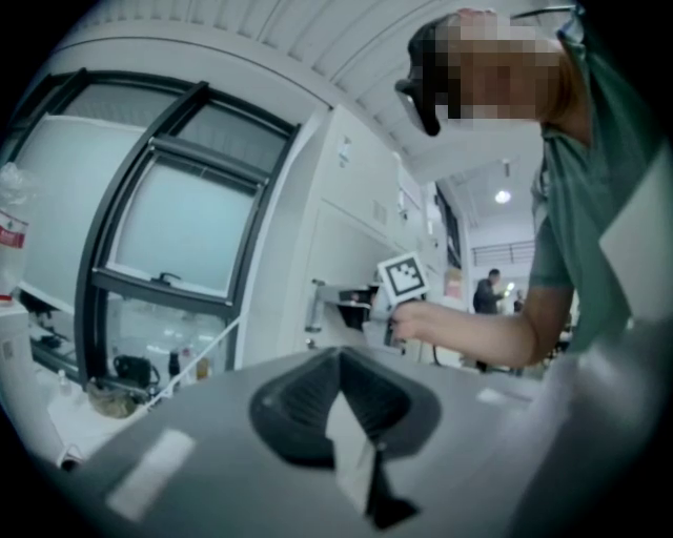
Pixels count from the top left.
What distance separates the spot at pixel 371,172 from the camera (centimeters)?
45.7 cm
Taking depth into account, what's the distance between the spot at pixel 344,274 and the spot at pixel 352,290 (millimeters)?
88 mm
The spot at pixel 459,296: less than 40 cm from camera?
No
